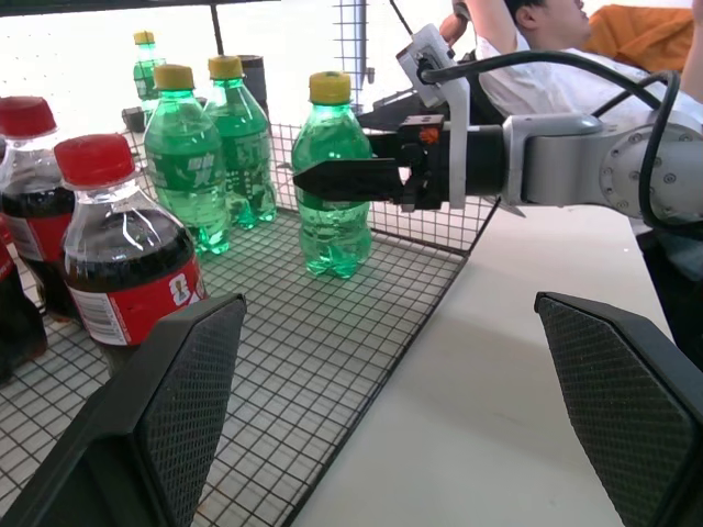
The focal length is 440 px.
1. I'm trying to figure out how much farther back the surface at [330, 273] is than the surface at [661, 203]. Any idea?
approximately 136 millimetres
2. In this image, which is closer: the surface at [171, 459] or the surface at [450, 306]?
the surface at [171, 459]
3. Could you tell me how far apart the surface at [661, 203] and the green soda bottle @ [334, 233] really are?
approximately 211 millimetres
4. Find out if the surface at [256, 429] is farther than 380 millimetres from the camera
no
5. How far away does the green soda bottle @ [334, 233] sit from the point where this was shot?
approximately 340 millimetres
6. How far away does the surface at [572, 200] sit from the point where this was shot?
approximately 267 millimetres
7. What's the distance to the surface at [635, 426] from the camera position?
approximately 68 millimetres
